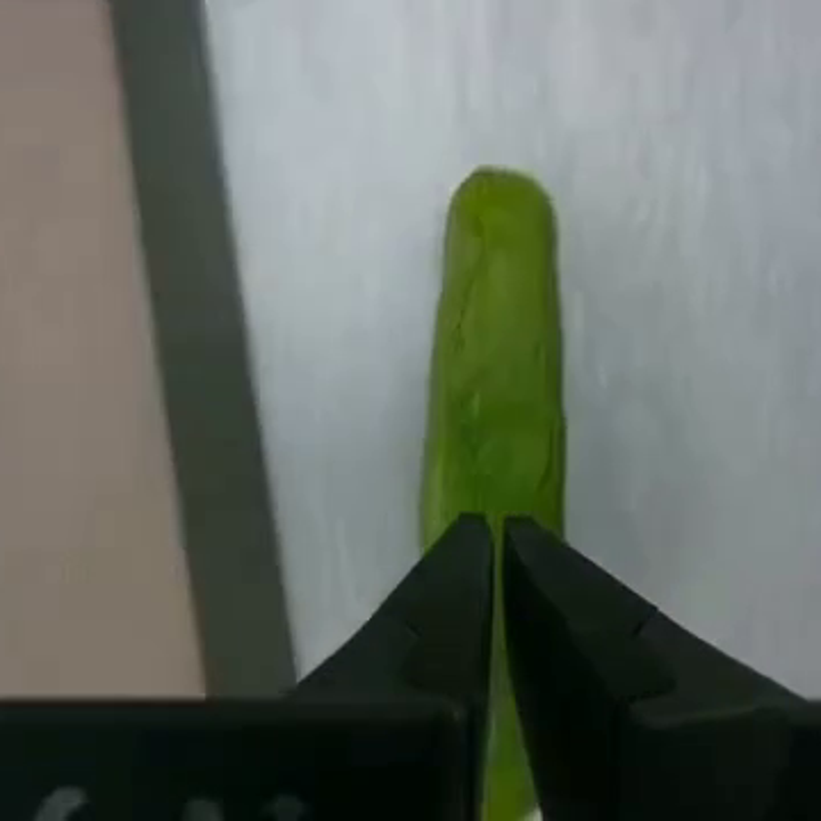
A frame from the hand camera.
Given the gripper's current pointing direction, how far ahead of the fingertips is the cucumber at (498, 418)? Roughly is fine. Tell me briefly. Approximately 6 cm.
